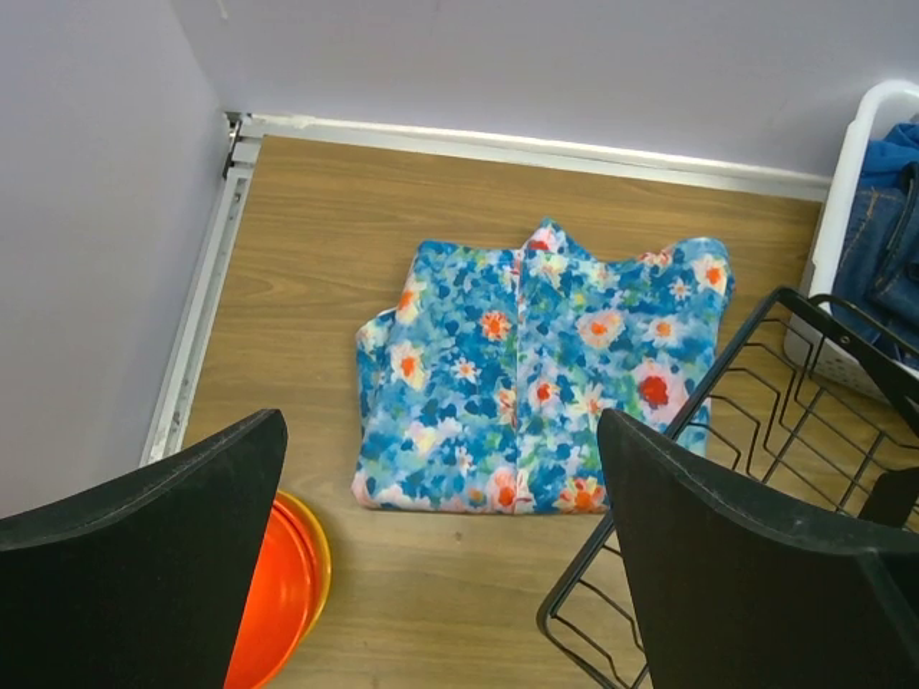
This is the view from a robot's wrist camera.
The blue floral cloth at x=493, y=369, left of the hand or right of it?
Answer:
right
What forward distance along the gripper's axis separates the fingertips from the blue floral cloth in millimetres?
Answer:
184mm
